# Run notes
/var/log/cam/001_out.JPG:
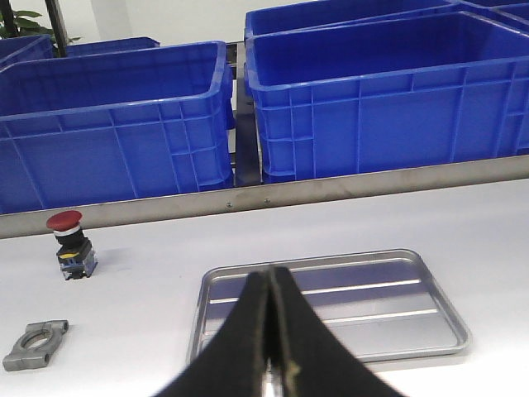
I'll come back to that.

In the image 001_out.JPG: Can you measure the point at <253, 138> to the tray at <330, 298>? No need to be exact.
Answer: 0.41 meters.
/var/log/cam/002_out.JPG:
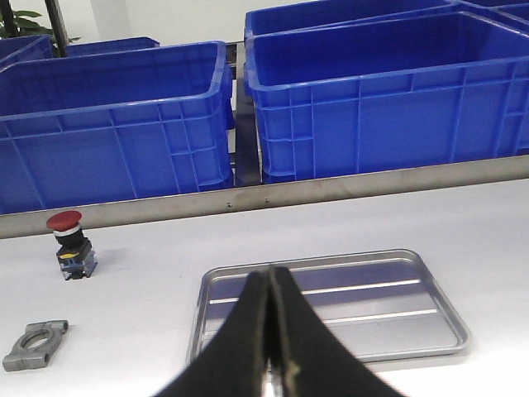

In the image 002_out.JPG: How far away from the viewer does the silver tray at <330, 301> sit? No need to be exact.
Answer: 0.40 meters.
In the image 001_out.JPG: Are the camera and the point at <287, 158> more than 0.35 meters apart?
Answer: Yes.
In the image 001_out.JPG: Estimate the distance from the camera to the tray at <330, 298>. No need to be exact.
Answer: 0.41 meters.
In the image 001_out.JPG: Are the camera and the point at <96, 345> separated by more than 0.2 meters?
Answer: Yes.
